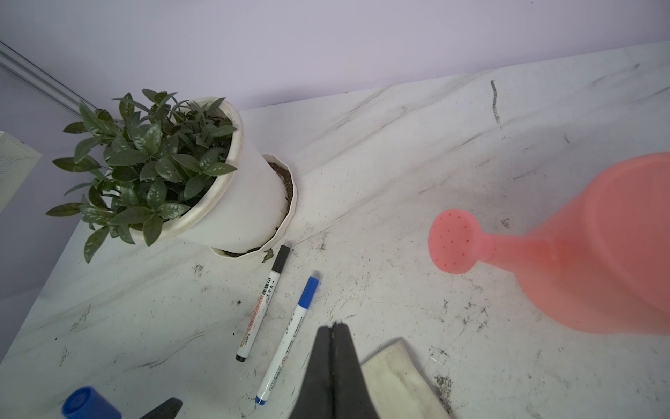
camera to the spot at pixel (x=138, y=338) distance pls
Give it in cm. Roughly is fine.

Approximately 36 centimetres.

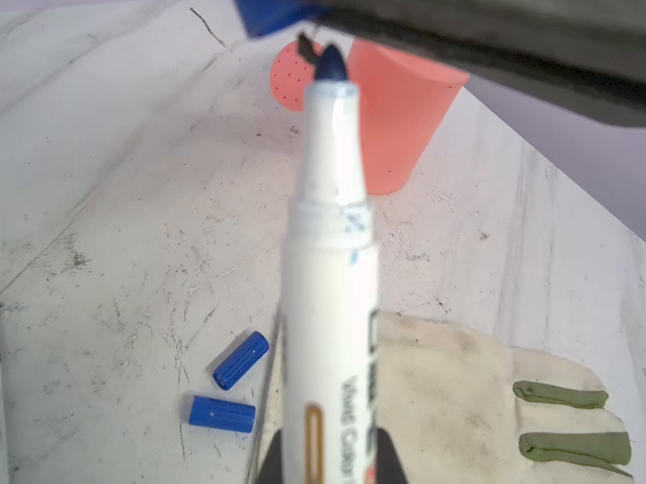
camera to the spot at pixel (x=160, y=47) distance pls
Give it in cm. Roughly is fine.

Approximately 42 centimetres.

